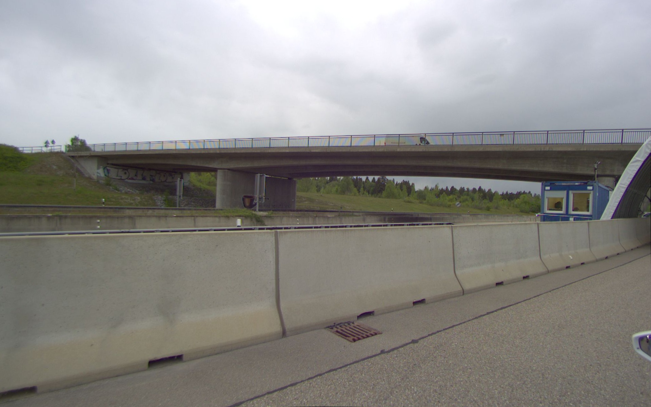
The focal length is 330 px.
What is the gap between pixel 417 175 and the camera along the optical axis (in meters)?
44.8

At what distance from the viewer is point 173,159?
47.7 m

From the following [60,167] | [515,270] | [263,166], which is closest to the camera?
[515,270]

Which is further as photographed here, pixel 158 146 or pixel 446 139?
pixel 158 146

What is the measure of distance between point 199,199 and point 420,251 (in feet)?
167

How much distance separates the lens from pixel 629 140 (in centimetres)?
2624

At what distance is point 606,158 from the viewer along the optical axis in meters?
28.4

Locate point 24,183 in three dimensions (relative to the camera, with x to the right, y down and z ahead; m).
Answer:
(-38.50, -2.69, 42.29)

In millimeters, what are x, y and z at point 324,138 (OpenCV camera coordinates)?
(-361, -7052, 36156)

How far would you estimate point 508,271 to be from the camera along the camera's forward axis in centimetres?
686

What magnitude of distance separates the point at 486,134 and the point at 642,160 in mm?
15688

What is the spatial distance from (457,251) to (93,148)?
61.0 m

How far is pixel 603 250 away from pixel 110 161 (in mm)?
61636

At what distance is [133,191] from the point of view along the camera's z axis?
167 feet

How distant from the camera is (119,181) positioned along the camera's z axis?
54717 mm

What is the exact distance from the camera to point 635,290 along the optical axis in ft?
20.5

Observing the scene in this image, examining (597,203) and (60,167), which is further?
(60,167)

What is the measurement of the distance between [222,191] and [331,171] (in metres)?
15.5

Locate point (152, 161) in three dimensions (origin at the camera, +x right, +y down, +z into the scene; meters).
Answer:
(-25.92, -6.35, 49.31)

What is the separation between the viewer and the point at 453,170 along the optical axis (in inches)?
1483

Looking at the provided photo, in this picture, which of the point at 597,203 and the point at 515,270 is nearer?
the point at 515,270

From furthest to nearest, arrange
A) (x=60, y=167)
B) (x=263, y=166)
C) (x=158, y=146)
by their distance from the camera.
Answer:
(x=60, y=167)
(x=158, y=146)
(x=263, y=166)

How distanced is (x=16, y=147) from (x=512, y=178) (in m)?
68.1
